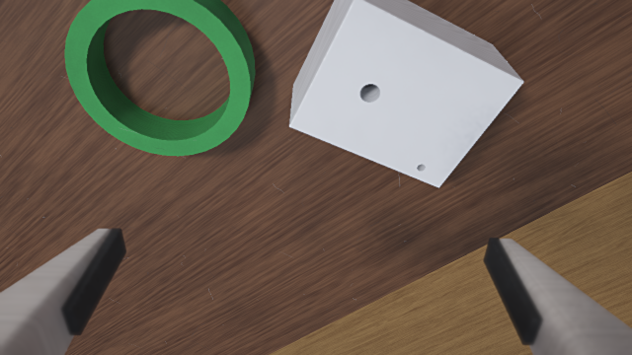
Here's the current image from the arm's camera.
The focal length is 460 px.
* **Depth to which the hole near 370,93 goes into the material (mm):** 17
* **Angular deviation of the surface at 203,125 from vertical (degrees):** 0
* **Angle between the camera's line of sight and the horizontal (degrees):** 54
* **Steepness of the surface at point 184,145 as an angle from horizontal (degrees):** 1
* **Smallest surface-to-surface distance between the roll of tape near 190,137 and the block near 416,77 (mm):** 23
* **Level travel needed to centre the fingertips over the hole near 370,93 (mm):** 33
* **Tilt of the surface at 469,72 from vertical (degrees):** 90
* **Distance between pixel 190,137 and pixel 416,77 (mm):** 135
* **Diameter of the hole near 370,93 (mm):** 10
